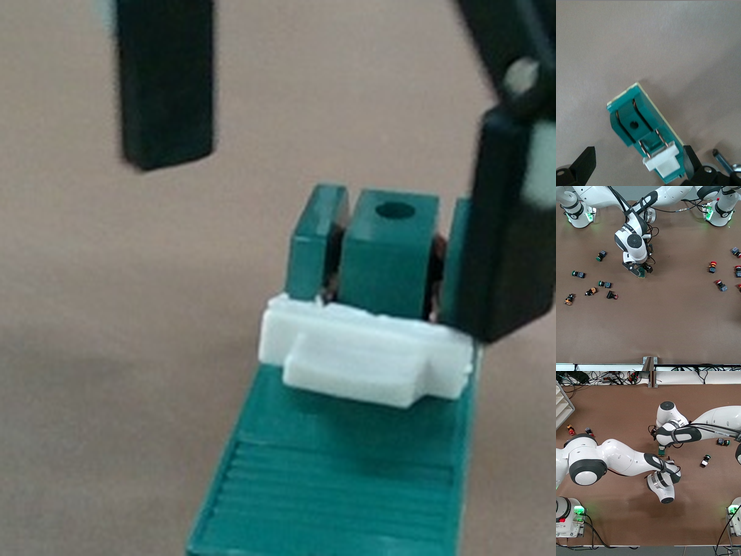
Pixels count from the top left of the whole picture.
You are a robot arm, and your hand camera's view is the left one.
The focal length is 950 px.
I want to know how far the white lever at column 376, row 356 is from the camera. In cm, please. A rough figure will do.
16
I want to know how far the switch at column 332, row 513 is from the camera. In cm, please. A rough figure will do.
15
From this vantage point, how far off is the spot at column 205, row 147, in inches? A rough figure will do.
9
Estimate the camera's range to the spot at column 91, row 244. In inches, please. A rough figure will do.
12
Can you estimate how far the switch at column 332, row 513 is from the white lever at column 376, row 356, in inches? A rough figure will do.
1
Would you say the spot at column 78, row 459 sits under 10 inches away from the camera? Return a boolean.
True
